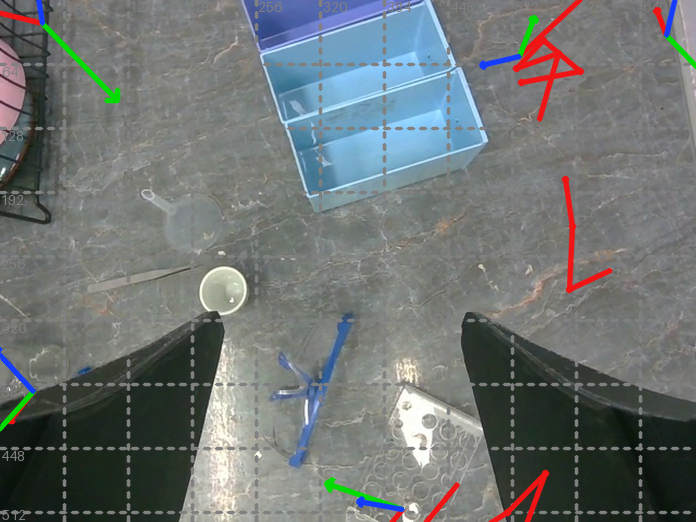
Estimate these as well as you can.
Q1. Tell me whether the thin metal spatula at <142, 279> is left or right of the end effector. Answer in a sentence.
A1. To reach the thin metal spatula at <142, 279>, the hand has to go left.

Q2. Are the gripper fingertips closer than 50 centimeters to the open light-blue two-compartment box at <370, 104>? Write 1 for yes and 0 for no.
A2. 1

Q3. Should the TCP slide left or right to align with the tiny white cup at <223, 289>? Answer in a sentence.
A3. Compared with the jaws, the tiny white cup at <223, 289> is off to the left.

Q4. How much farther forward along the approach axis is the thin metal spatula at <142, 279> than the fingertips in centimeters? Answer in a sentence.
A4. The remaining forward travel before the fingers are even with the thin metal spatula at <142, 279> is 19.3 centimeters.

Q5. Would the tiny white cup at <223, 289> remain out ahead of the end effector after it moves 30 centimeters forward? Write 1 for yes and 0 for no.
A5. 0

